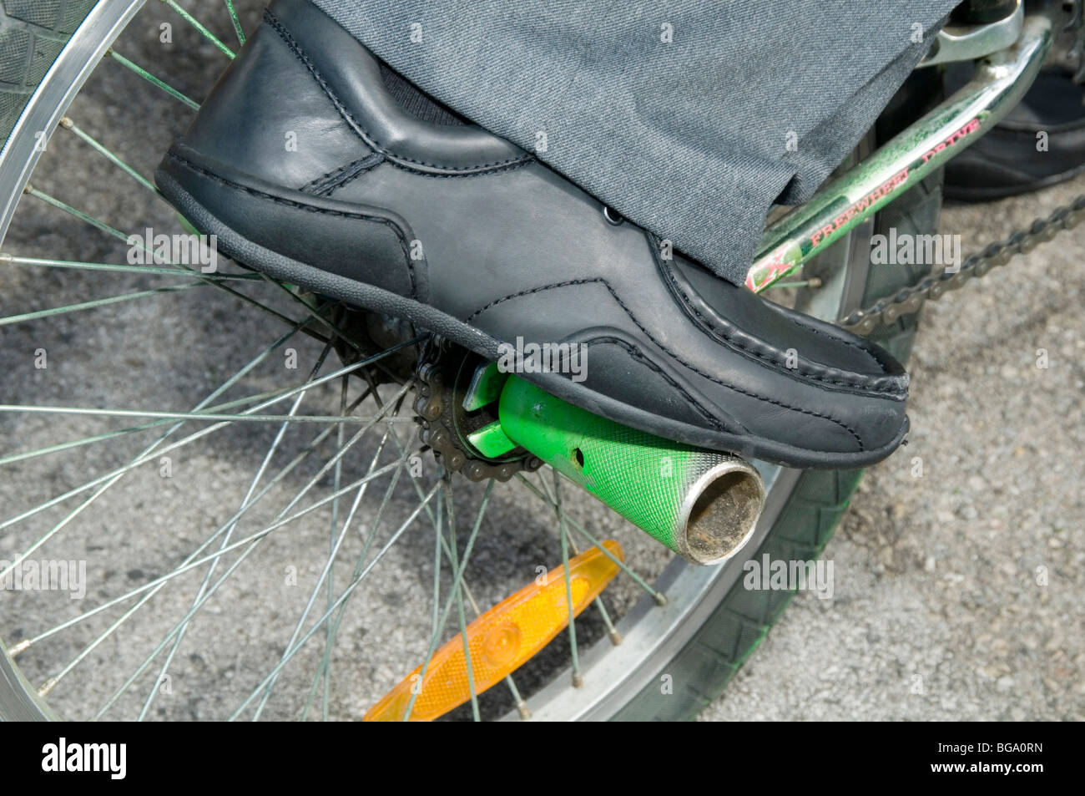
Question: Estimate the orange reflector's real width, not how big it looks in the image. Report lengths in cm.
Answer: ~2.6 cm

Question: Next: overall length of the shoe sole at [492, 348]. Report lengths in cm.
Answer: ~24.8 cm

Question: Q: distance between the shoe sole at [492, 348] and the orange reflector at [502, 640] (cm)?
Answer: ~19.9 cm

